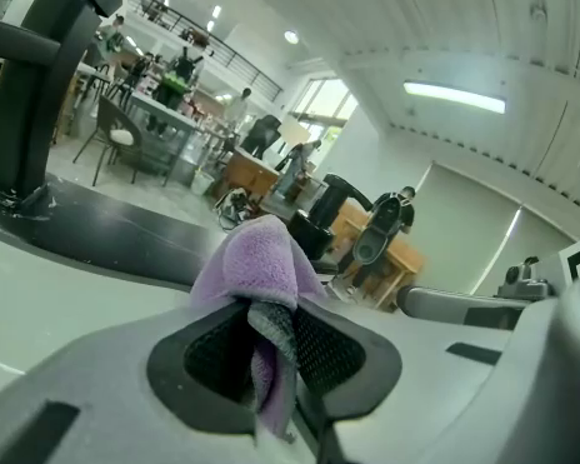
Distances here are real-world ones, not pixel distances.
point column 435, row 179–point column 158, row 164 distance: 4.5 m
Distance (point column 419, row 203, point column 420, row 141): 1.2 m
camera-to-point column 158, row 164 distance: 1.8 m
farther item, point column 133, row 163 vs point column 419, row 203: point column 419, row 203
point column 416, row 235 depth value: 3.2 m
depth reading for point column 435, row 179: 3.1 m
